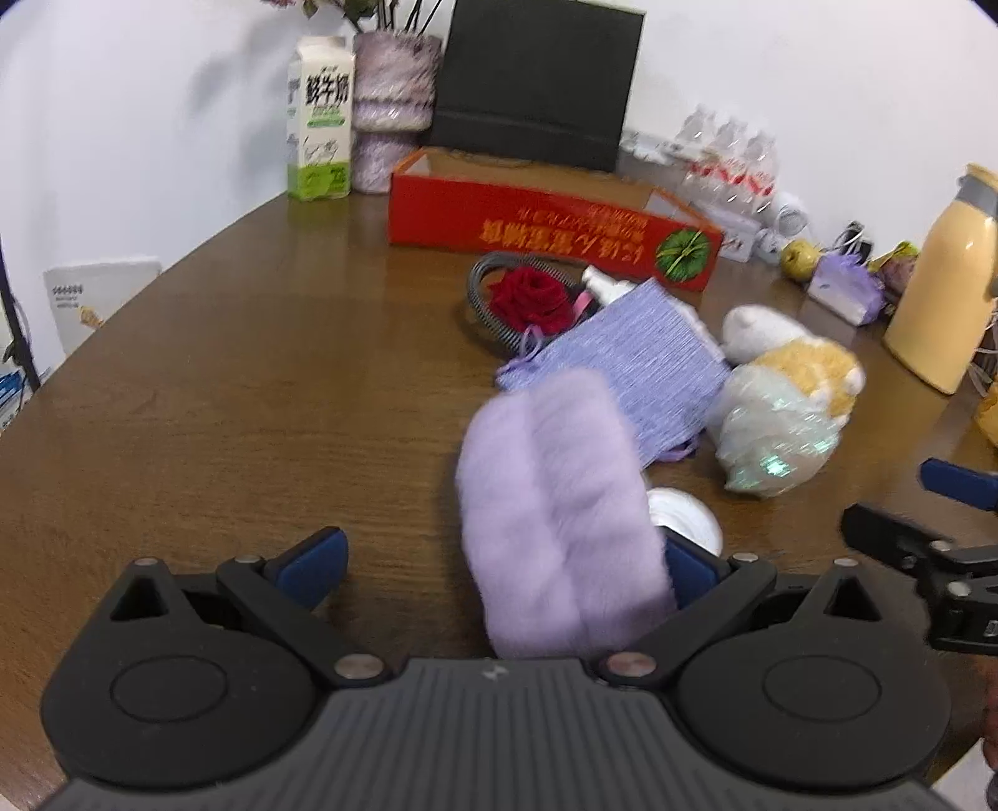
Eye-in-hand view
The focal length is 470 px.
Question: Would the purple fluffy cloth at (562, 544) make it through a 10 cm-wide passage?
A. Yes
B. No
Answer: A

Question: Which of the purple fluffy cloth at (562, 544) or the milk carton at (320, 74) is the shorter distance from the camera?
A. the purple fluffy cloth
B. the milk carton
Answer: A

